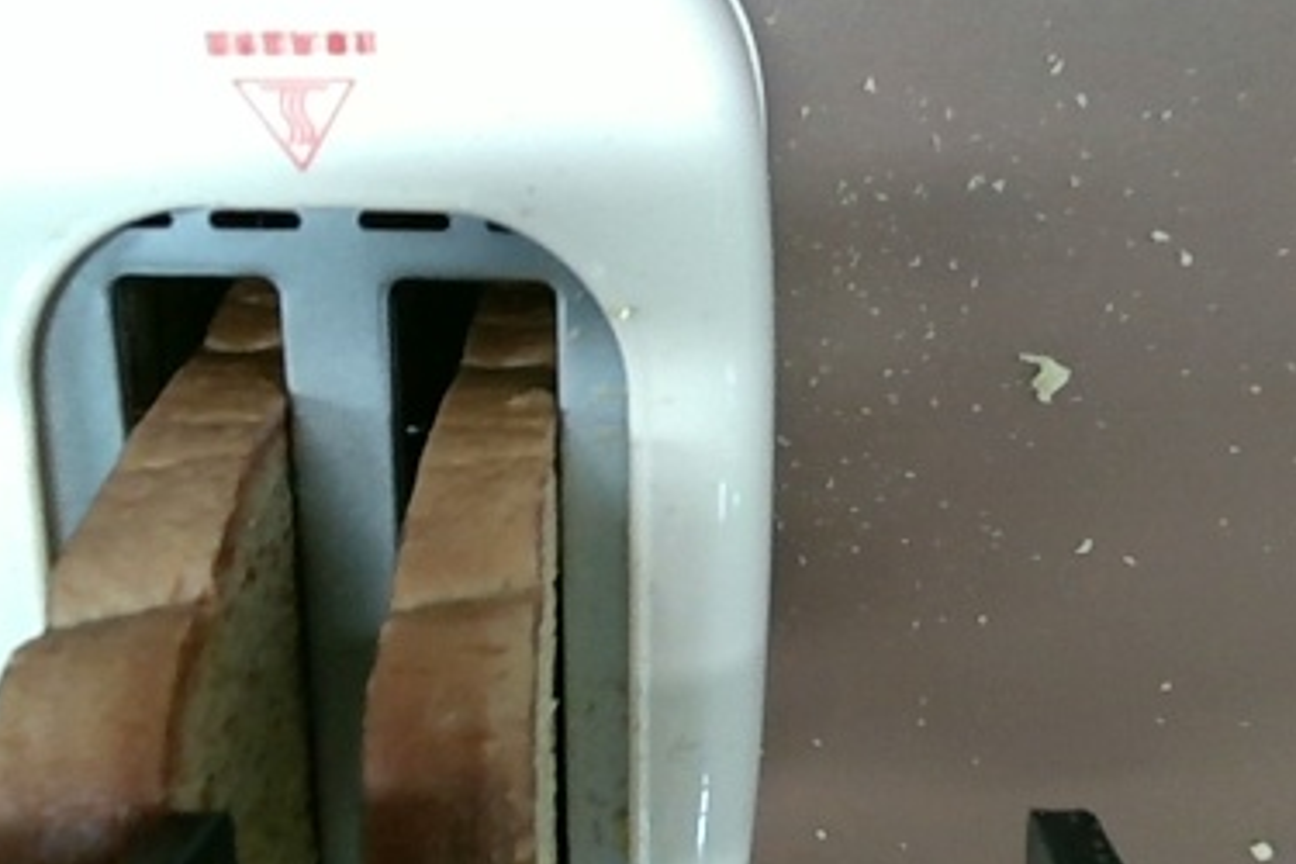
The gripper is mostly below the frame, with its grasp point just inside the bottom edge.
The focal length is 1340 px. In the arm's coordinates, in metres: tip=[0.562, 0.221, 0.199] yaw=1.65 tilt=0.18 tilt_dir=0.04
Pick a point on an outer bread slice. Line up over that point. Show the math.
Outer bread slice: at (160, 682)
Where the gripper would land: (655, 659)
Offset right in the picture: about -0.052 m
Offset up in the picture: about 0.026 m
Picture right, in the arm's axes = (cos(yaw), sin(yaw)) = (cos(1.65), sin(1.65)) = (-0.079, 0.997)
Picture up, in the arm's axes = (-sin(yaw), cos(yaw)) = (-0.997, -0.079)
Move = offset right * picture right + offset up * picture up = -0.052 * (-0.079, 0.997) + 0.026 * (-0.997, -0.079) = (-0.022, -0.054) m
New position = tip + move = (0.562, 0.221) + (-0.022, -0.054) = (0.540, 0.167) m
Distance to move = sqrt((-0.022)^2 + (-0.054)^2) = 0.058 m
Lined up before moving (within 0.02 m)? 0.058 >= 0.02, so no
